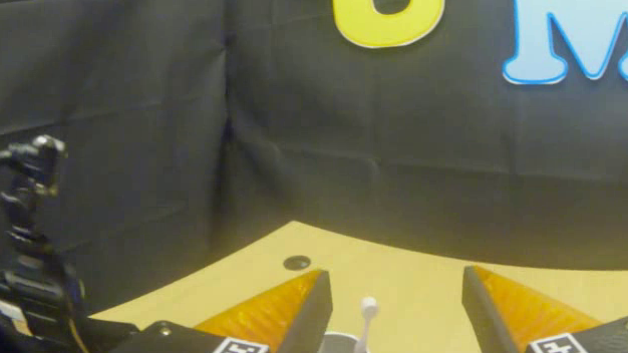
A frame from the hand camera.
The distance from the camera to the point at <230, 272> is 60 cm.
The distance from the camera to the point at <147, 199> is 89 cm.
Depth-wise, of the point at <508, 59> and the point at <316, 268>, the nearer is the point at <508, 59>.
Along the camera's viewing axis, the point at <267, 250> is 68 cm out.
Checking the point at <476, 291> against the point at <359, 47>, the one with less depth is the point at <476, 291>.
